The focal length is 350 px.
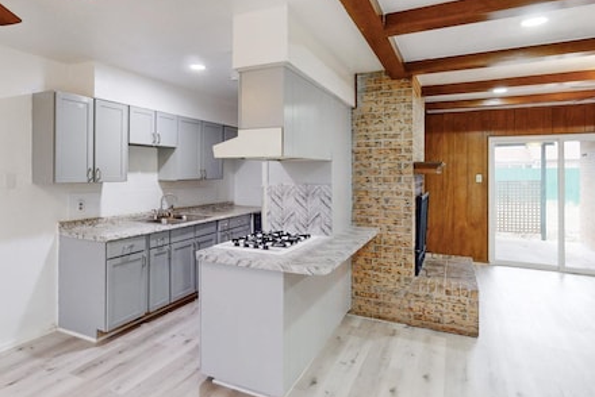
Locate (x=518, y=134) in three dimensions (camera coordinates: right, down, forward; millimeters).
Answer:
(3384, -1024, 5707)

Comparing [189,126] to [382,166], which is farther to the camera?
[189,126]

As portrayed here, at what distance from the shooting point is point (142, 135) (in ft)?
12.5

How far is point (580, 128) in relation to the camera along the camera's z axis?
215 inches

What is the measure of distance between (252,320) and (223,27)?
2.10 m

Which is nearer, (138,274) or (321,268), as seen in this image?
(321,268)

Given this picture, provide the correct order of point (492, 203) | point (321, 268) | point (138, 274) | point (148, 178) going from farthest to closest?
point (492, 203) > point (148, 178) > point (138, 274) > point (321, 268)

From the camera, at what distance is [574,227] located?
18.8 ft

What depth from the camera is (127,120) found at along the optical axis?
3.61 meters

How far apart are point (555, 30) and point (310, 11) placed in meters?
1.94

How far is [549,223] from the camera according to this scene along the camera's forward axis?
588 cm

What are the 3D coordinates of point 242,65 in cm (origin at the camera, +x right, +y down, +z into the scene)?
(-38, -91, 231)

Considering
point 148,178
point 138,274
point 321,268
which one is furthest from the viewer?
point 148,178

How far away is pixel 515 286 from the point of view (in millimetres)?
4968

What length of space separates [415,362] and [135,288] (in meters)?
2.54

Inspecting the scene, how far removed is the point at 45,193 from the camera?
319 centimetres

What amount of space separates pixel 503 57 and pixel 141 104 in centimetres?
364

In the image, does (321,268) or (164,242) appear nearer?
(321,268)

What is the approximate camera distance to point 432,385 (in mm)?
2718

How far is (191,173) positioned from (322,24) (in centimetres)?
280

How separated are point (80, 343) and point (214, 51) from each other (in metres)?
2.86

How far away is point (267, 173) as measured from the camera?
3536mm

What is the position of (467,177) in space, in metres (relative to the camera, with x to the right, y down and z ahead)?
(2.72, -0.37, 5.99)
